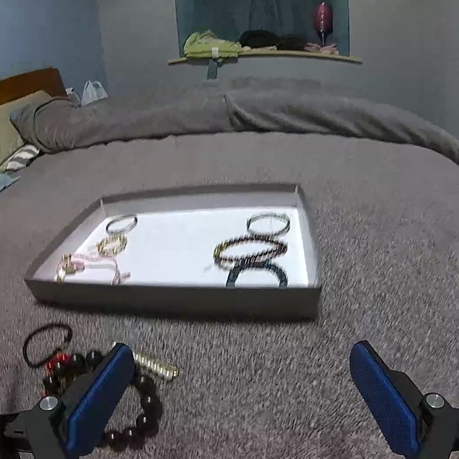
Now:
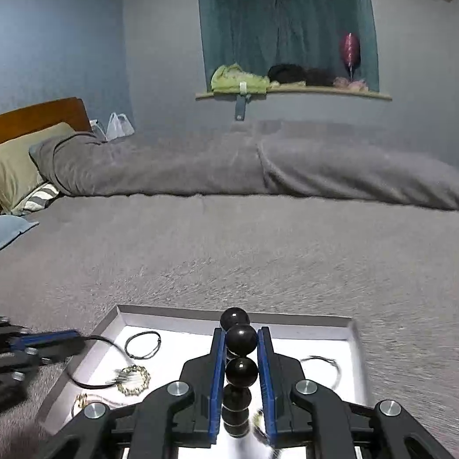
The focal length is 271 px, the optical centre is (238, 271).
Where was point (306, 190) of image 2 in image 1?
[268, 126]
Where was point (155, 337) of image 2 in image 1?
[132, 218]
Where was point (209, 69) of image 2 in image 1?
[183, 37]
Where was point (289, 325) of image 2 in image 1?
[244, 194]
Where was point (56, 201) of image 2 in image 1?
[37, 159]
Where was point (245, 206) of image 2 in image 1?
[212, 139]
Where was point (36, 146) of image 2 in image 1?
[16, 112]
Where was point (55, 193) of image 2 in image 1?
[35, 152]
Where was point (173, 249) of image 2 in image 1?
[149, 170]
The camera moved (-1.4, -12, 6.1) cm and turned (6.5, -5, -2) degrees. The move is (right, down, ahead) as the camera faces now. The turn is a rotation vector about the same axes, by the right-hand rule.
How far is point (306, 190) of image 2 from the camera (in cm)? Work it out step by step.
Same point in image 1: (268, 126)
Lens distortion: too large to triangulate
Depth ≈ 66.0 cm
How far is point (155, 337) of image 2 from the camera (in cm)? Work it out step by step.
Same point in image 1: (132, 218)
Lens distortion: too large to triangulate
Depth ≈ 32.1 cm
